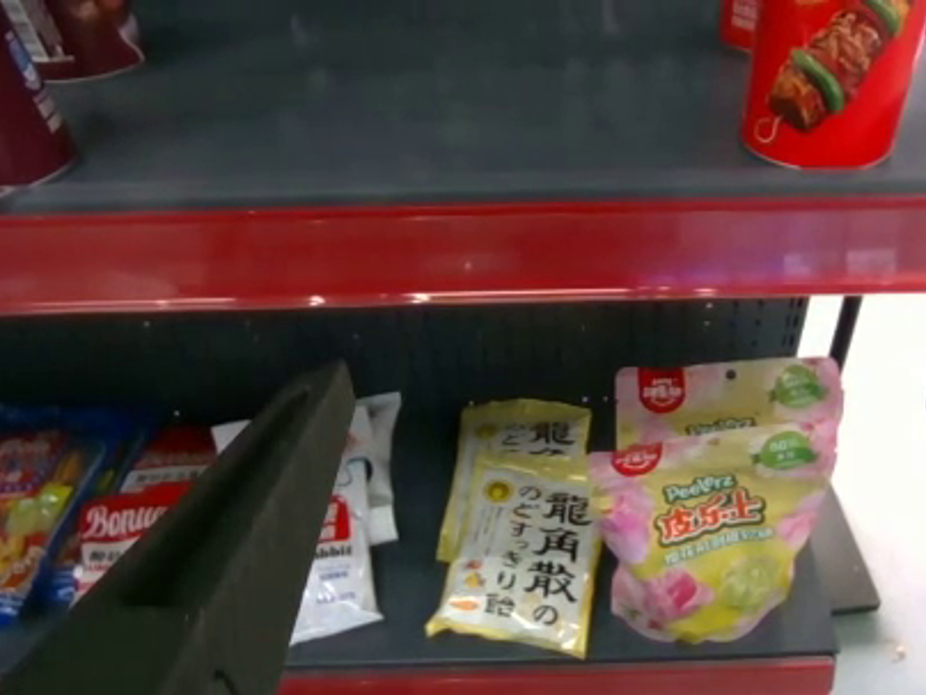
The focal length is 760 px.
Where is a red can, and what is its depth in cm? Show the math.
Position in the image: (840, 47)
Edge pixels: (750, 83), (908, 83)
Apparent size = 908 - 750 = 158 px
True size ≈ 5.9 cm
Distance from the camera = focal length · true size / apparent size = 760 · 5.9 / 158 = 28.4 cm
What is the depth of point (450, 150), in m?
0.330
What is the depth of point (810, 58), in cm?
28.1
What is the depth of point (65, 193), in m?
0.307
